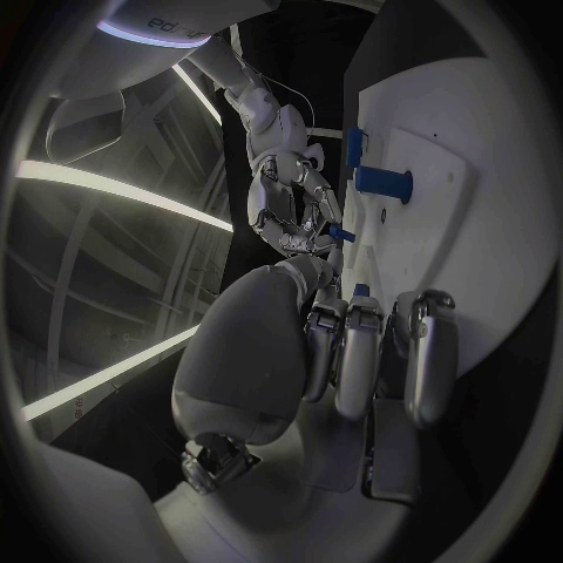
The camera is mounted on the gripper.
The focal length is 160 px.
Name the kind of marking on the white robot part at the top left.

Dark printed lettering

I'd like to know the distance between the surface at (378, 171) and the blue cylinder at pixel (384, 183). In mm, please. Leave out the unit.

8

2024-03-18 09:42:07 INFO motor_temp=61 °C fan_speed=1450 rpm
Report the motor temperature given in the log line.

The motor temperature is 61 °C.

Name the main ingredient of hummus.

Chickpeas

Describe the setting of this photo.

It is a dim indoor space with bright strip lights, where robotic arms and hands are beside a white panel.

The blue cylinder at pixel (384, 183): less than 200 millimeters from camera?

Yes

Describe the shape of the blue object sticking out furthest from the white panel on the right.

It is a short cylinder, like a peg.

How far away does the surface at (378, 171) sit from the point where this was shot? In mm, please. Leave out the unit.

92

